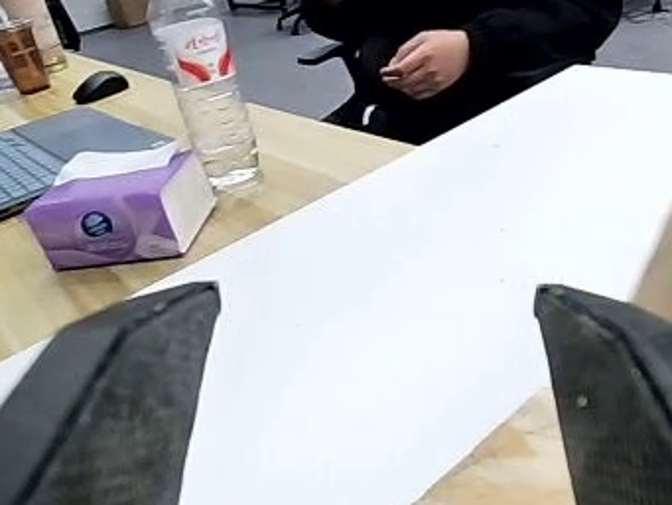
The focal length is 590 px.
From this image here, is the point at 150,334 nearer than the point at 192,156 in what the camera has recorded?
Yes

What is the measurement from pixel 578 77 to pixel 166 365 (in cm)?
68.9

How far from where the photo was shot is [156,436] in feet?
0.255

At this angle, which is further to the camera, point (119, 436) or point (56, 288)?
point (56, 288)

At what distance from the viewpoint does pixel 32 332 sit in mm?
442

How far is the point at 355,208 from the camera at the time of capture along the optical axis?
49.7 cm

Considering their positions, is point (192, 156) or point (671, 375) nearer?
point (671, 375)

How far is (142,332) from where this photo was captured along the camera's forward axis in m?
0.075

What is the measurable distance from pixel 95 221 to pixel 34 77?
2.386 feet

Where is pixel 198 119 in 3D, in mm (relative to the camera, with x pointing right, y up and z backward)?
(-129, 125, -560)

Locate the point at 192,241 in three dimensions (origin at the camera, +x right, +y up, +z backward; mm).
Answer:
(-120, 9, -505)

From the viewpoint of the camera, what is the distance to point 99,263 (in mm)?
503

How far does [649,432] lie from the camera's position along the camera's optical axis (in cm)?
6.2

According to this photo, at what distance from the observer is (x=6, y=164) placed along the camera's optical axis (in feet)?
2.382

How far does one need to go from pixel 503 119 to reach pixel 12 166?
56.4 cm

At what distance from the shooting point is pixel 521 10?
3.008 ft

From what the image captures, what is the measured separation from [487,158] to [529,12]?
50.5 cm

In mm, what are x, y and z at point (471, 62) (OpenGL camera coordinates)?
(215, 300, -926)

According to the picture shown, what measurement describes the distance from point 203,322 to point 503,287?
0.308 metres

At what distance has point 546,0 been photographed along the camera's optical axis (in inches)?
35.90

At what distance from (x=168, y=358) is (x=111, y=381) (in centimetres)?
1.5
